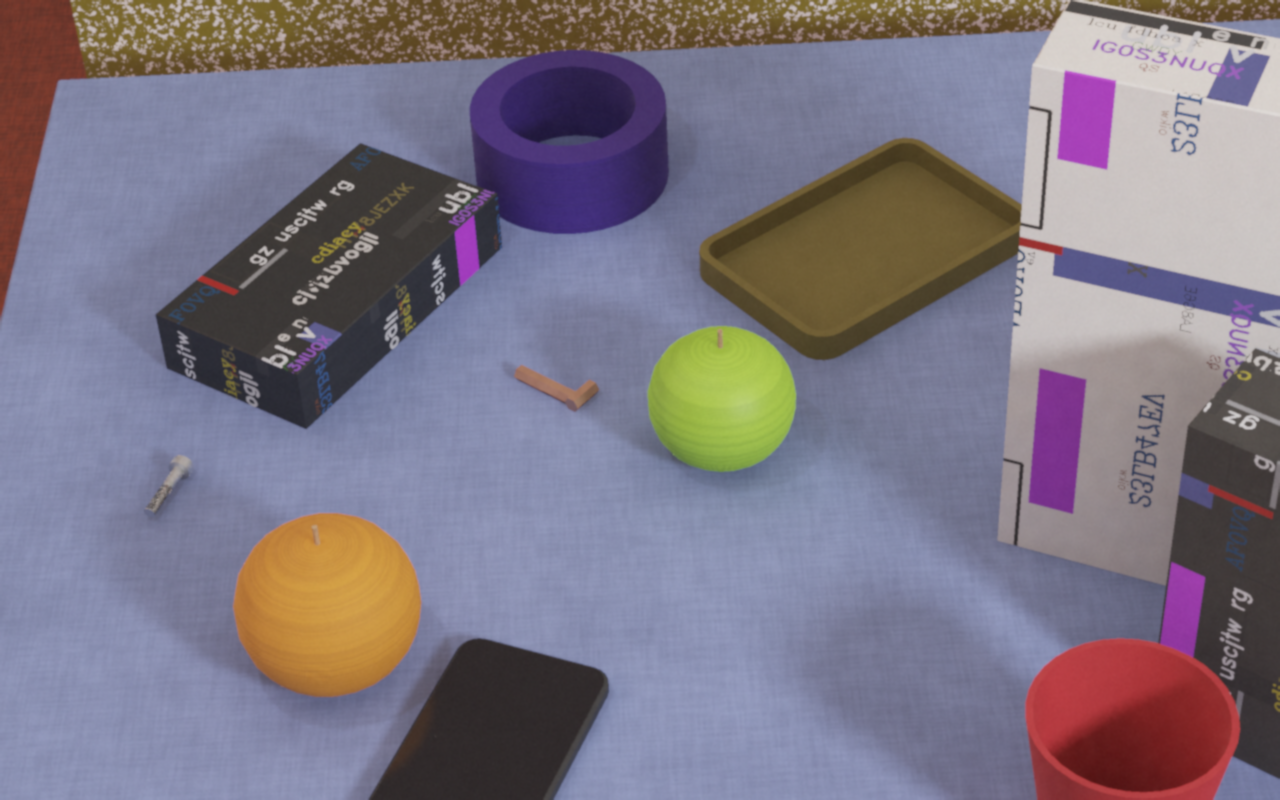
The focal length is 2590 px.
(1) Measure the width of the roll of tape from the image. Report lengths in feet.
Solution: 0.4
(2) What's the distance from my viewpoint to the hex key, in feet?
Solution: 4.3
(3) What's the depth of the tray in this frame, in feet?
Solution: 4.6
